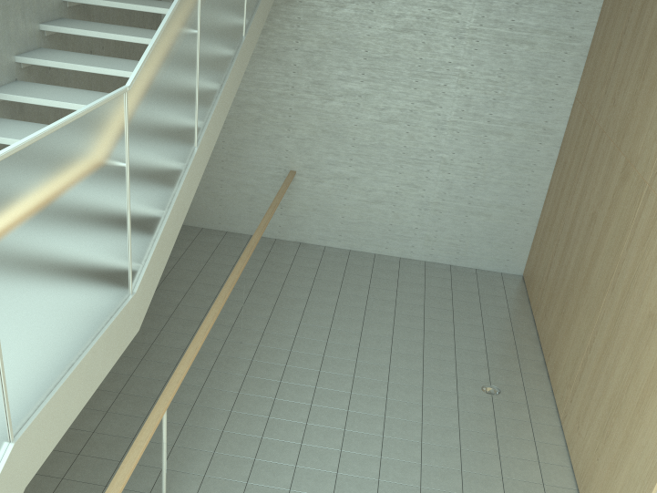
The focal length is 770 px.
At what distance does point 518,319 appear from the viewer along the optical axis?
29.6ft

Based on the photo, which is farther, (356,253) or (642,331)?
(356,253)

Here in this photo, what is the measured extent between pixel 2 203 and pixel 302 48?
7.42 m

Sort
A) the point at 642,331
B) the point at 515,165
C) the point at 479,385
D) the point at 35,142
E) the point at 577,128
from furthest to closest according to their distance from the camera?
the point at 515,165 → the point at 577,128 → the point at 479,385 → the point at 642,331 → the point at 35,142

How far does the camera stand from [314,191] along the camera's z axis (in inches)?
407

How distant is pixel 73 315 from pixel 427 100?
705 cm

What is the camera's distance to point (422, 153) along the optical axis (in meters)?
10.1

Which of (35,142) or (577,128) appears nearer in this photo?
(35,142)

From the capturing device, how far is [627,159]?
7007 mm

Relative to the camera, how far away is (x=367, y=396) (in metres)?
6.93

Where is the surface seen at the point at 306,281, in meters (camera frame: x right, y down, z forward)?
(-0.25, 0.39, 9.34)

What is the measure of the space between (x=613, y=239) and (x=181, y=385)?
377 centimetres

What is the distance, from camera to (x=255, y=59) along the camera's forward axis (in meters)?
9.97

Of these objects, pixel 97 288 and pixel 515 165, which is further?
pixel 515 165

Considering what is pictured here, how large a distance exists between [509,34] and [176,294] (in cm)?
454

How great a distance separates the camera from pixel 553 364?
7.69m

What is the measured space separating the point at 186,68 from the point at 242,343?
3.17m

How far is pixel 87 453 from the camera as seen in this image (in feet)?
18.3

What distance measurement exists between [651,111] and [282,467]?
3.90 metres

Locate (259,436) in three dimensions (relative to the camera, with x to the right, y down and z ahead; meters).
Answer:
(-0.55, 1.46, 6.09)

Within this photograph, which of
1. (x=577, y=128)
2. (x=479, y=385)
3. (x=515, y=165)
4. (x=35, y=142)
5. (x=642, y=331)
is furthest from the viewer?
(x=515, y=165)

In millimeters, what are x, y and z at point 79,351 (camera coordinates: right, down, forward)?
(-1150, 455, 3581)

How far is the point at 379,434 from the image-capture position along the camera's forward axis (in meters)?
6.36
